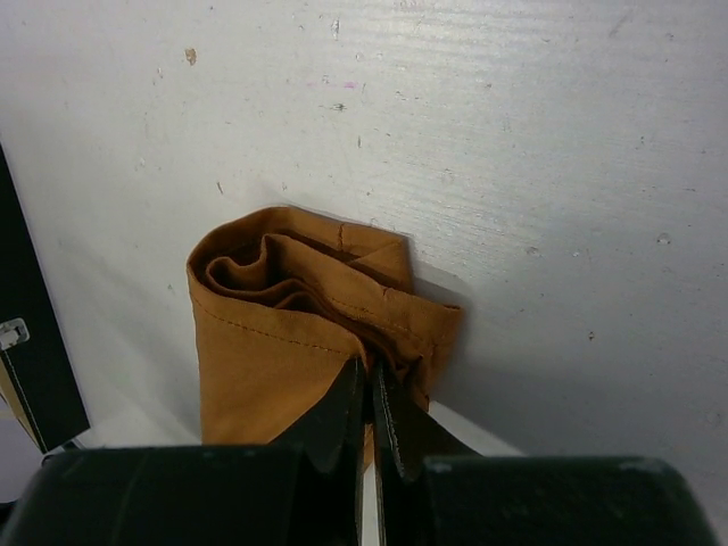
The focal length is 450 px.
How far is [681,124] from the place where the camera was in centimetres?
8.0

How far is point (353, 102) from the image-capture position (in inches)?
4.81

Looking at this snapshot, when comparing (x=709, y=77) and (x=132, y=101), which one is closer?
(x=709, y=77)

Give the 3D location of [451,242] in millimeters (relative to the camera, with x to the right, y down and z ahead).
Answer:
(21, -10, 120)

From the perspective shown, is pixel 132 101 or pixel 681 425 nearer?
pixel 681 425

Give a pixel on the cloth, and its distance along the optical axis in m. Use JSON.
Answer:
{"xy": [284, 330], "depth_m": 0.147}

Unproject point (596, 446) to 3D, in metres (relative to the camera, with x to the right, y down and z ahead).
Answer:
(0.058, 0.043, 0.115)

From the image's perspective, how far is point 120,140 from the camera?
0.213m

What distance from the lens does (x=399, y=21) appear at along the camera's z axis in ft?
0.346

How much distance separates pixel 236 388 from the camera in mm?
171

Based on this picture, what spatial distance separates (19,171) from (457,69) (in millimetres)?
360

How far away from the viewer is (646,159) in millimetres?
85

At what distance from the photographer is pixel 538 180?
99 mm

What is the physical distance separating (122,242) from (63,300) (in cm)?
18.1

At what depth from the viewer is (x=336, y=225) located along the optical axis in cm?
14.0

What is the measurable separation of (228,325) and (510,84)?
0.113 meters

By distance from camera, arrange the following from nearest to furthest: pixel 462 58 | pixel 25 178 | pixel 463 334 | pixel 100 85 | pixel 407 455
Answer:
pixel 407 455, pixel 462 58, pixel 463 334, pixel 100 85, pixel 25 178

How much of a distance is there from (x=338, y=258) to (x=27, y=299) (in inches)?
15.24
